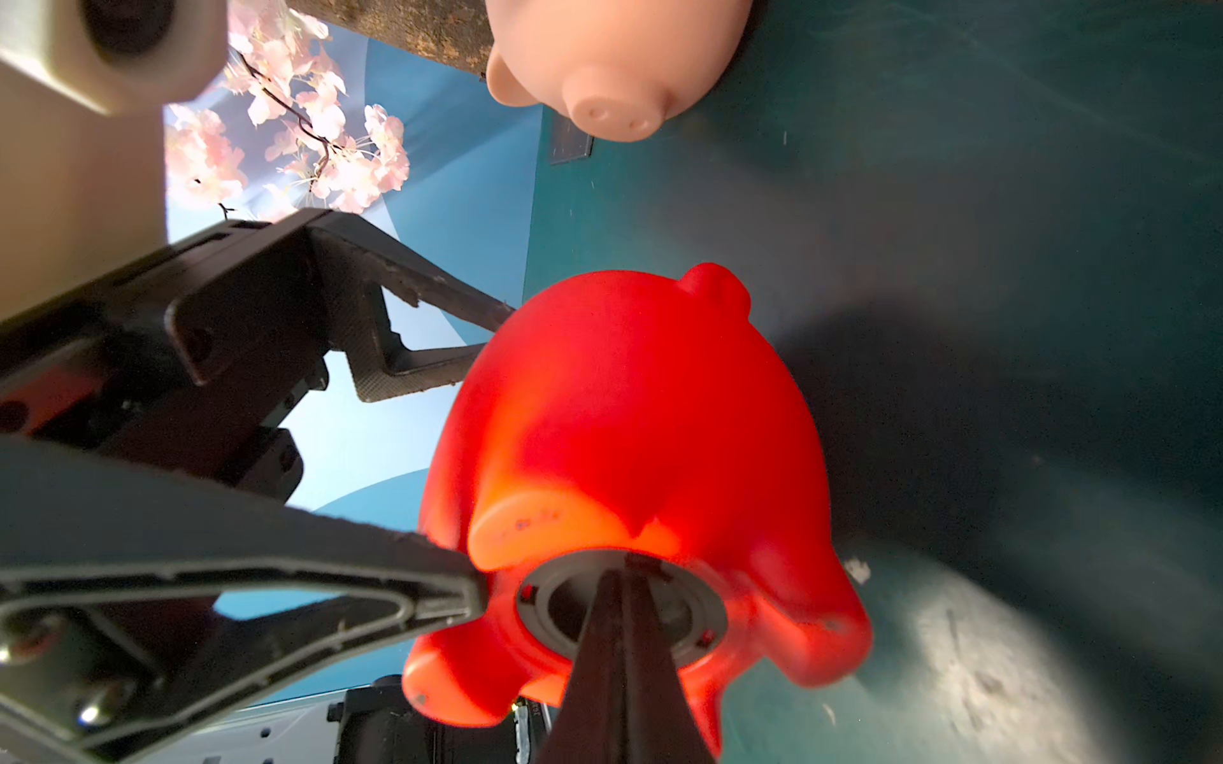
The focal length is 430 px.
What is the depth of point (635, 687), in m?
0.067
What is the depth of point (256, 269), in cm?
12.8
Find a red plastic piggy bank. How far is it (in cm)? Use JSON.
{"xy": [630, 433], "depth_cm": 7.8}
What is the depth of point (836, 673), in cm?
8.1
